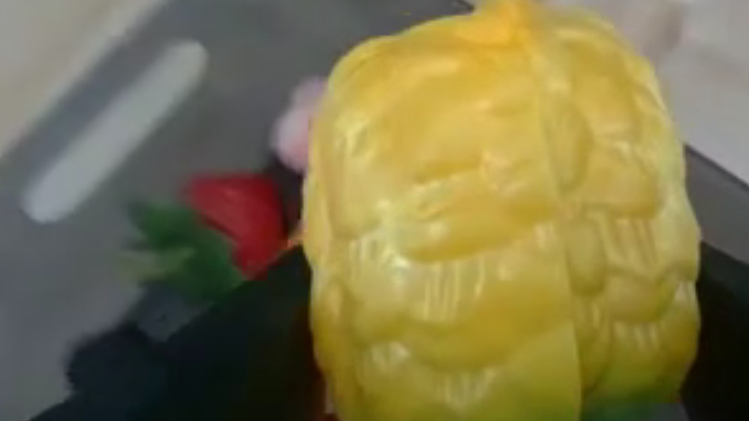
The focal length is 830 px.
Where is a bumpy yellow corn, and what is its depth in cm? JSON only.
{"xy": [498, 215], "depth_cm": 8.4}
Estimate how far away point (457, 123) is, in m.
0.09
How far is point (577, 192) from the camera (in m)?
0.09
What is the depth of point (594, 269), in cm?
8.5
